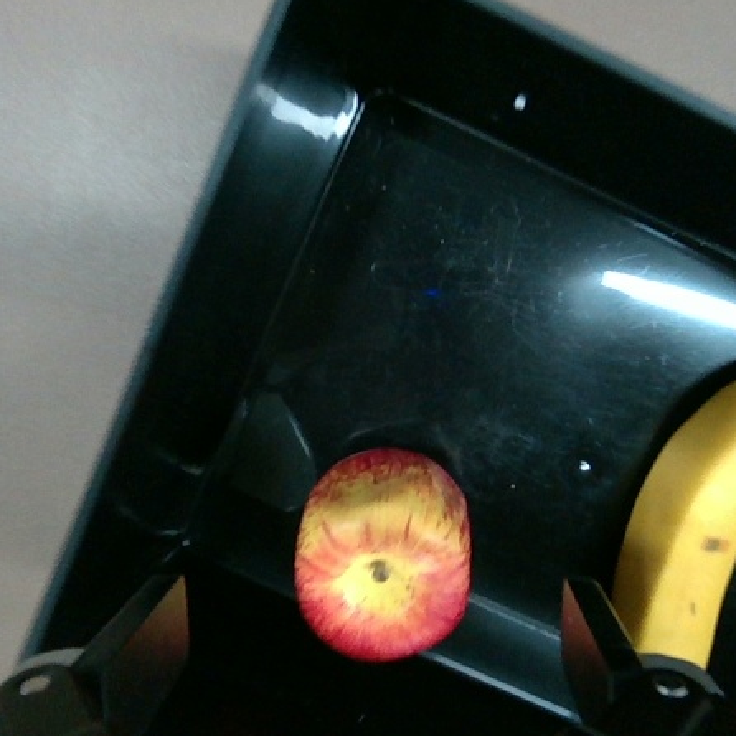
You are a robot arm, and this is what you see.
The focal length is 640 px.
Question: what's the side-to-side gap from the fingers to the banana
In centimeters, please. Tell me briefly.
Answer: Looks like 11.9 centimeters right.

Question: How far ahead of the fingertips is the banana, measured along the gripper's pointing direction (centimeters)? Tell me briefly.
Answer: Roughly 7.5 centimeters.

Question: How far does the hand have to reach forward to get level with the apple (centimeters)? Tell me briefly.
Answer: Around 5.6 centimeters forward.

